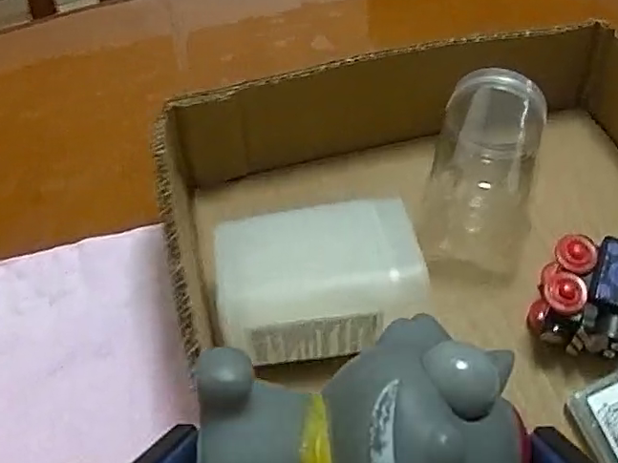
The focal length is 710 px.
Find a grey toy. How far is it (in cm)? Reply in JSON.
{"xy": [367, 441], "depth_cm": 12.3}
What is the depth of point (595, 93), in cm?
39.0
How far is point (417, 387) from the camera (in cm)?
12.7
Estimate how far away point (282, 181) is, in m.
0.366
